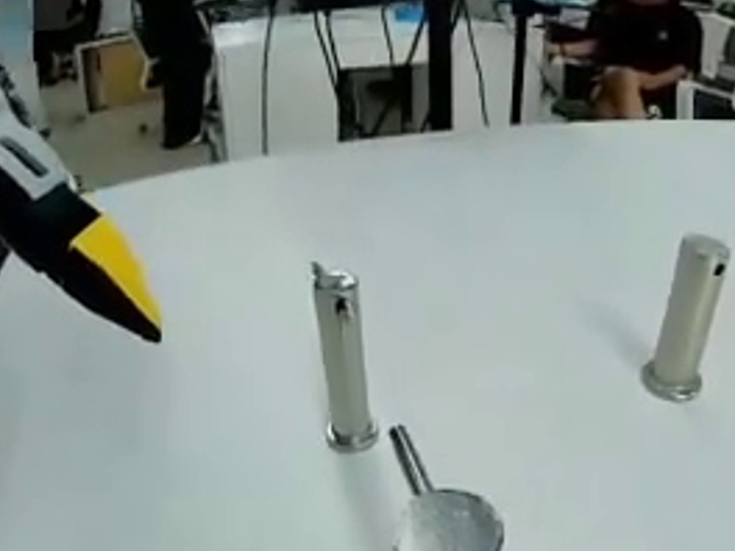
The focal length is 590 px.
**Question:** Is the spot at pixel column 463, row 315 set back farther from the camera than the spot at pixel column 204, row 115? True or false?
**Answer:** False.

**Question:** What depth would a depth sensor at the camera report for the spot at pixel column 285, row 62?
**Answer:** 186.1 cm.

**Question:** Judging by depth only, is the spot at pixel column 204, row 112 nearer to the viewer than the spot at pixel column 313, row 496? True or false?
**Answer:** False.

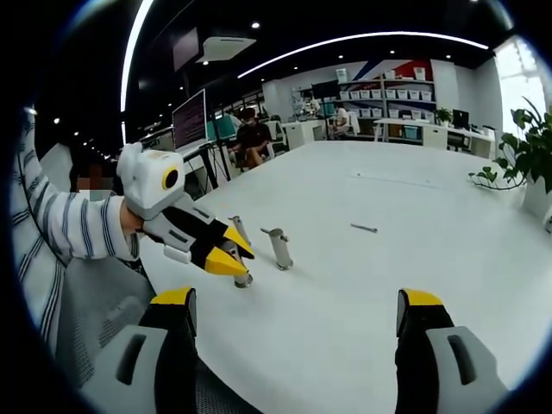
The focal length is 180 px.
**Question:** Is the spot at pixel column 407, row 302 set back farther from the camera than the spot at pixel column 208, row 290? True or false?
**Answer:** False.

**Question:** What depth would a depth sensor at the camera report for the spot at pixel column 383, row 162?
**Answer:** 60.4 cm.

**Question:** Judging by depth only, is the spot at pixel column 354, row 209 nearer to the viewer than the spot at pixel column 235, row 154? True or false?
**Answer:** True.

